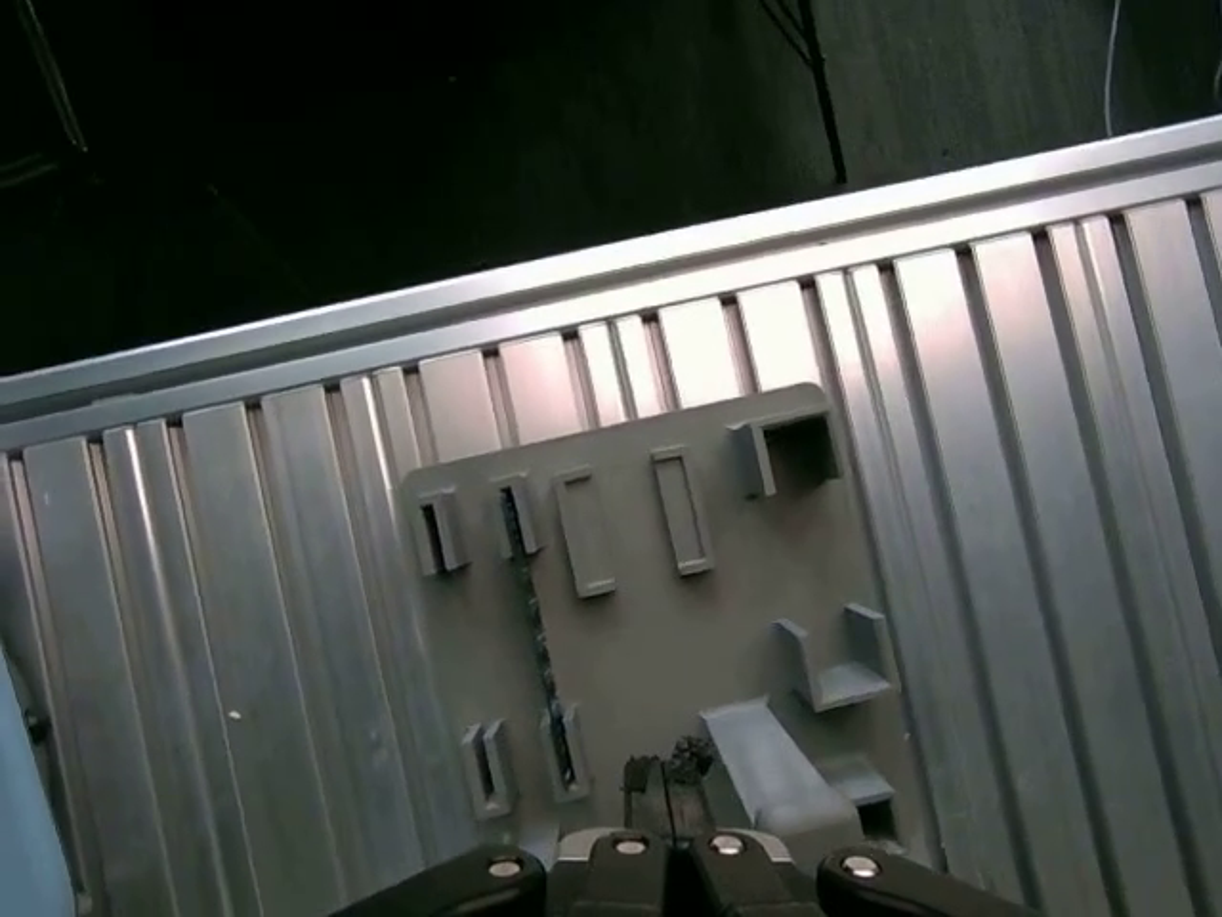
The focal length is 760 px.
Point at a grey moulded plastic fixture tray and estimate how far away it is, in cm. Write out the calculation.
Position in the image: (646, 583)
Edge pixels: (449, 710), (882, 616)
Size in the image = sqrt((882 - 449)^2 + (710 - 616)^2) = 443 px
True size ≈ 20.2 cm
Depth = focal length * true size / size in the image = 760 * 20.2 / 443 = 34.7 cm
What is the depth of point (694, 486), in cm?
35.0
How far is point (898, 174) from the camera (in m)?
1.231
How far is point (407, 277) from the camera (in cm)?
122.2
